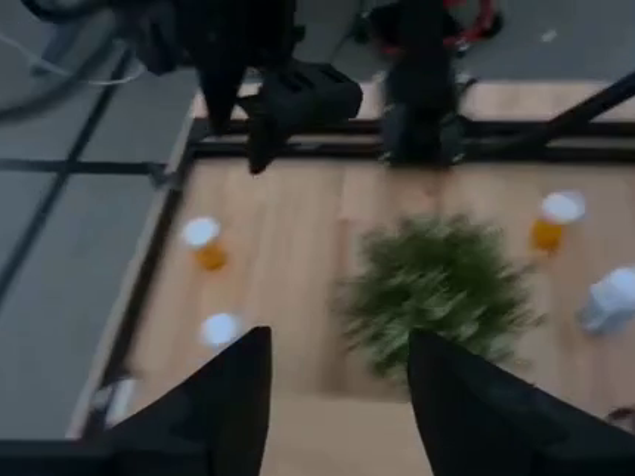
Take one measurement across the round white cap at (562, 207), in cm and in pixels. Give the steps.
Real size ≈ 5.0 cm
Edge pixels: (542, 207), (584, 207)
Size in pixels = 584 − 542 = 42 px
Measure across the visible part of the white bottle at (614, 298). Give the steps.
Real size ≈ 5.1 cm
Edge pixels: (600, 281), (631, 317)
Size in pixels = √((631 − 600)² + (317 − 281)²) = 48 px
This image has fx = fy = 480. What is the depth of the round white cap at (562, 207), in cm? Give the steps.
Depth = focal length × real size / size in pixels = 480 × 5.0 / 42 = 57.1 cm
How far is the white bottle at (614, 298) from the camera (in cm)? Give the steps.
Depth = focal length × real size / size in pixels = 480 × 5.1 / 48 = 51.0 cm
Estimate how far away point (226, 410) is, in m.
0.07
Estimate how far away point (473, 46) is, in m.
2.26
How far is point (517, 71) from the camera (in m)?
2.13
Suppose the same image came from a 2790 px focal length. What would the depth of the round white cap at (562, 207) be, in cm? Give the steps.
Depth = focal length × real size / size in pixels = 2790 × 5.0 / 42 = 332.1 cm
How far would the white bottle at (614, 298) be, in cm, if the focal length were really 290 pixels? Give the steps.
Depth = focal length × real size / size in pixels = 290 × 5.1 / 48 = 30.8 cm
